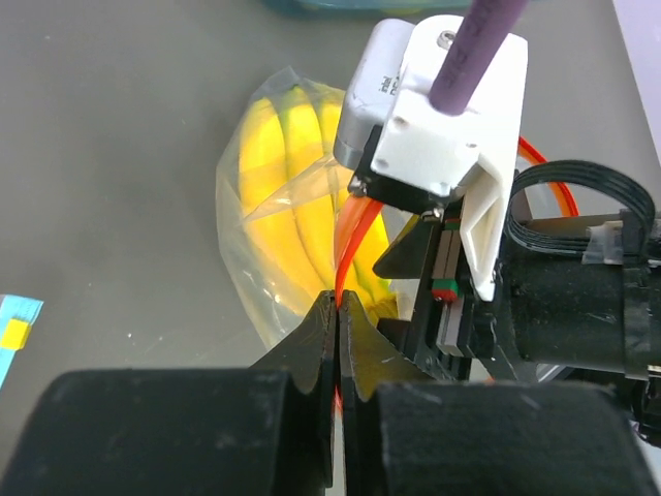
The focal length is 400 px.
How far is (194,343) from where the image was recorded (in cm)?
31.1

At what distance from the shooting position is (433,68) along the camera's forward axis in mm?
99

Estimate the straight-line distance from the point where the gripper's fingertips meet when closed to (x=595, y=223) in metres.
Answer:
0.10

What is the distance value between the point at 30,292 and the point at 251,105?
0.21 metres

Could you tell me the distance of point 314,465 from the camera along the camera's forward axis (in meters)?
0.06

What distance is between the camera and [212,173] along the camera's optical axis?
315mm

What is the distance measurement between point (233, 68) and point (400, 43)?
25.0cm

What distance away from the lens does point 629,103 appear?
20.29 inches

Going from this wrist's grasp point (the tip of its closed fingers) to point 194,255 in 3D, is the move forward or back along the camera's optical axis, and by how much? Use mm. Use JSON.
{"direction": "forward", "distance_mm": 162}

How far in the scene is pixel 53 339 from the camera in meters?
0.28

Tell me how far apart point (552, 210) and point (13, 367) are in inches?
20.27

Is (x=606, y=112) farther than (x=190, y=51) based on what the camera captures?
Yes

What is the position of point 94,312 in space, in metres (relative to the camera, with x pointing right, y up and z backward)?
(-0.172, -0.045, -0.285)

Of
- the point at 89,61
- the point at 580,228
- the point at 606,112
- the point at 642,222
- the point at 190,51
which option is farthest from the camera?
the point at 606,112

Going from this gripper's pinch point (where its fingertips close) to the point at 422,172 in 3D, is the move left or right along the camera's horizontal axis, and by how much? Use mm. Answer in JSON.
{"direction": "right", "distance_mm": 21}

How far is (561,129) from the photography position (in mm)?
466

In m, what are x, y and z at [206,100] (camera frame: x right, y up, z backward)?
(-0.101, 0.115, -0.313)

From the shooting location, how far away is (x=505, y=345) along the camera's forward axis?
14.8cm

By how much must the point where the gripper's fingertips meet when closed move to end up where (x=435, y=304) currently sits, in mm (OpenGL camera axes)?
(38, -2, -7)

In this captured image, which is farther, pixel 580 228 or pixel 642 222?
pixel 580 228

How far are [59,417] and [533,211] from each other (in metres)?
0.48

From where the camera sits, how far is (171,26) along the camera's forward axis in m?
0.30

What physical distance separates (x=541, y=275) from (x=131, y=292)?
0.27 metres

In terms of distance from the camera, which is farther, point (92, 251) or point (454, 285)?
point (92, 251)

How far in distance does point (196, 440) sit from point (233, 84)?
33.3cm

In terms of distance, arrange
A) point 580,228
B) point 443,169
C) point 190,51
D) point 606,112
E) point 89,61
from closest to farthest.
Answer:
1. point 443,169
2. point 580,228
3. point 89,61
4. point 190,51
5. point 606,112

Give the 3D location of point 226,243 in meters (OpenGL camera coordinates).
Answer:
(-0.085, 0.004, -0.316)
